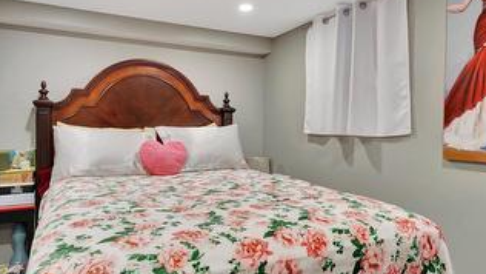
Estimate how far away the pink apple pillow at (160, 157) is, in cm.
272.3
